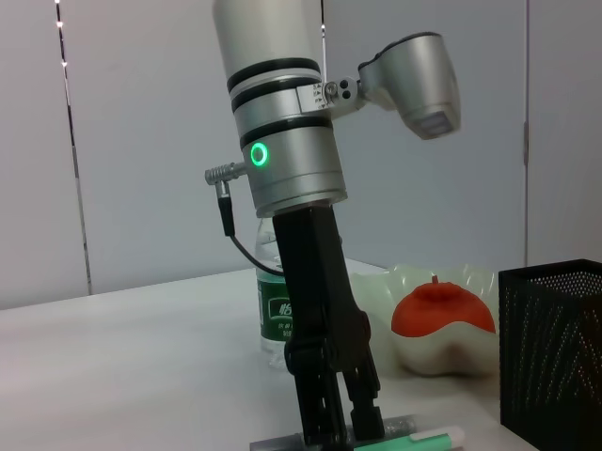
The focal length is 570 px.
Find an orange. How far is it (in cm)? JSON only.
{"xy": [442, 309], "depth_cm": 48.7}
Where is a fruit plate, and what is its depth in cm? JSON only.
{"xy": [423, 352], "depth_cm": 45.2}
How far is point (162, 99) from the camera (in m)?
0.87
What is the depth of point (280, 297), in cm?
50.1
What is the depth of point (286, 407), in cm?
44.9
